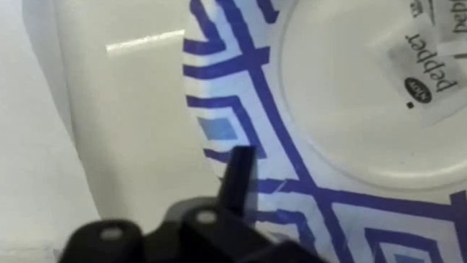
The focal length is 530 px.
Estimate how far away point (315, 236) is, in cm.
19.2
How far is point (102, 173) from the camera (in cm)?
24.3
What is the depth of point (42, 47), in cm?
20.9
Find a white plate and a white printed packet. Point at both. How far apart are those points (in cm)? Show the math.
White plate: pixel (382, 185), depth ≈ 21.0 cm
White printed packet: pixel (427, 77), depth ≈ 19.5 cm
Difference across the image ≈ 4.4 cm
Depth difference = 21.0 − 19.5 = 1.5 cm
Distance = √(difference across the image² + depth difference²) = √(4.4² + 1.5²) = 4.6 cm
